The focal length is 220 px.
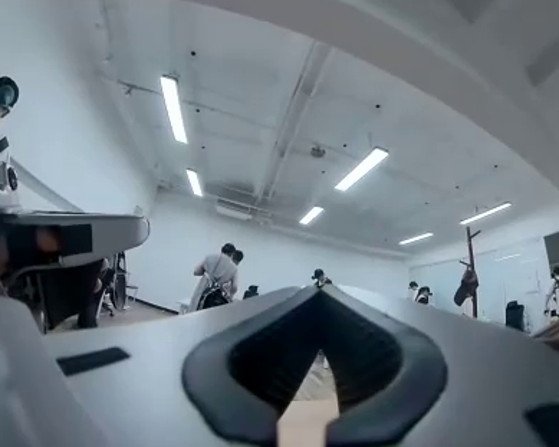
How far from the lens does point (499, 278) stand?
359.1 centimetres

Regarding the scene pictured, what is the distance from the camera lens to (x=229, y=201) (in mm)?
6005

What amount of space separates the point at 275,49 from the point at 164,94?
4.578 ft

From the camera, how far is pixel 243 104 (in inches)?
114.58

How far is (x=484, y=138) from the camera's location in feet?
7.870

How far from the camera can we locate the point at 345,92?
2471 mm

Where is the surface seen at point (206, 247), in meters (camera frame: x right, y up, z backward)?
(-2.029, -0.700, -6.146)

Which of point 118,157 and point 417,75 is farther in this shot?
point 118,157

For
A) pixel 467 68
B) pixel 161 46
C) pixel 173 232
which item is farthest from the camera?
pixel 173 232

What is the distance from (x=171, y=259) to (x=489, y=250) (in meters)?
8.217

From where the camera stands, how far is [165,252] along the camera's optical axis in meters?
5.900

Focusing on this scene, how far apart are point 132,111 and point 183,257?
383.6cm

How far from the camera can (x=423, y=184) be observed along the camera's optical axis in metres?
3.982

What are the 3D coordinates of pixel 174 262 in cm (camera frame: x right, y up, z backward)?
(-283.6, -109.5, -588.8)

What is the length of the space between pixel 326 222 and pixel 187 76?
5341 mm

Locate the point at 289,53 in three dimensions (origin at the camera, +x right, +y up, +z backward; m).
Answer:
(0.047, 1.881, -1.994)

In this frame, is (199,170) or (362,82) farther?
(199,170)

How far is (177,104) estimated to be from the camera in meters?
2.333

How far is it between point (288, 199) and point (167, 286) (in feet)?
13.133

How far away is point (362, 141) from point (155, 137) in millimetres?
4133

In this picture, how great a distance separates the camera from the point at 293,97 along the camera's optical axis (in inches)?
98.76

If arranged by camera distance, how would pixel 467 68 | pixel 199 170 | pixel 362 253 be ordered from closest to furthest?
pixel 467 68
pixel 199 170
pixel 362 253

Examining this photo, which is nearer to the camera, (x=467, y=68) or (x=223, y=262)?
(x=467, y=68)
